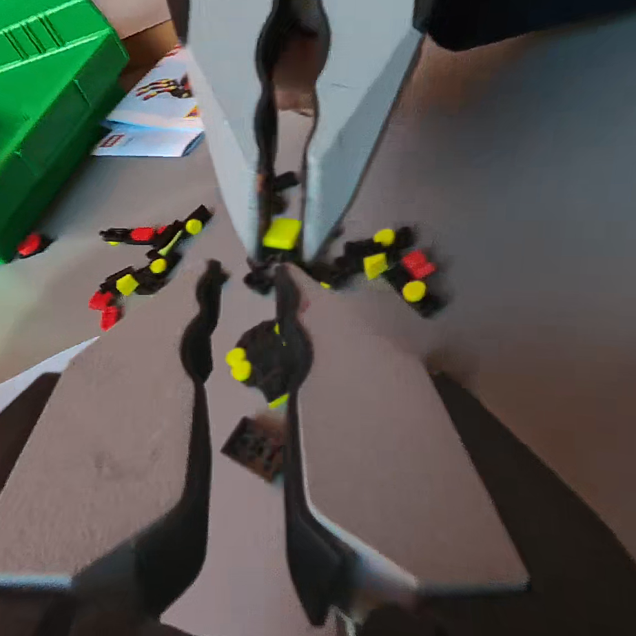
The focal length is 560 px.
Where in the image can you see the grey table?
(592,158)

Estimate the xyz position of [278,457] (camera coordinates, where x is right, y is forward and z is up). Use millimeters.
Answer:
(-17, 193, -50)

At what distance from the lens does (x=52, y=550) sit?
6.3 centimetres

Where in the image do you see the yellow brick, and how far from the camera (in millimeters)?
(282, 233), 145 millimeters

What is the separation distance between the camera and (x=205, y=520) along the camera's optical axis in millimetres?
77

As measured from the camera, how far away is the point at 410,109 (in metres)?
0.297

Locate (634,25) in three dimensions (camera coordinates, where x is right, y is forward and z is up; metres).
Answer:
(0.138, 0.274, 0.131)

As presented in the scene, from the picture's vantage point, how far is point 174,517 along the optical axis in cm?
6.9

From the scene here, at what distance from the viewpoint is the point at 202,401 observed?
0.096 metres

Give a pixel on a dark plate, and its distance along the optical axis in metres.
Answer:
[255, 448], 0.198 metres

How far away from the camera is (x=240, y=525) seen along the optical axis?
0.187 m

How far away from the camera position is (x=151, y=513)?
0.225ft

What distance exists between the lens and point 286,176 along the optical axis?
0.292m
